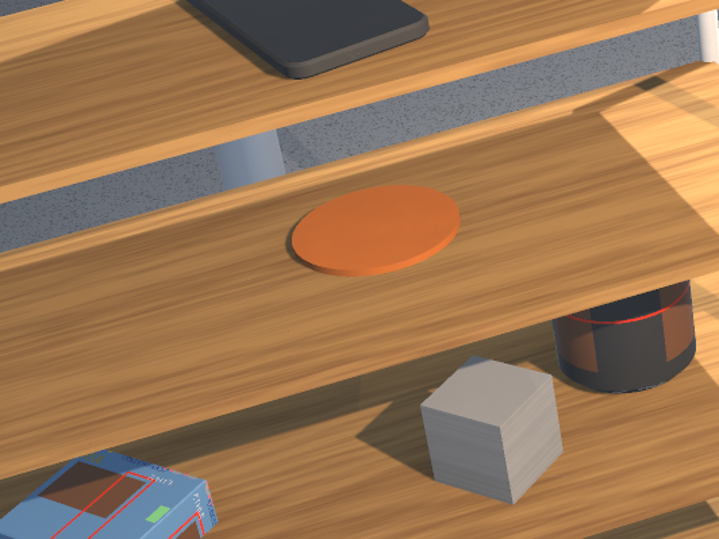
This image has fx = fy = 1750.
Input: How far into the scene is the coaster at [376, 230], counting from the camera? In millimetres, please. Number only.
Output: 904
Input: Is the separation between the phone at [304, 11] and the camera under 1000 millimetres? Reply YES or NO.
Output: YES
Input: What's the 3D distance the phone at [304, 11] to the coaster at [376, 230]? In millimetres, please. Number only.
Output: 139
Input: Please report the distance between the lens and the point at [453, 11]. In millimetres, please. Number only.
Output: 802
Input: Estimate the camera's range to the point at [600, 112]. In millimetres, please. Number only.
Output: 984
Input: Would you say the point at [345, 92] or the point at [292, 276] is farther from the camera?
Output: point at [292, 276]
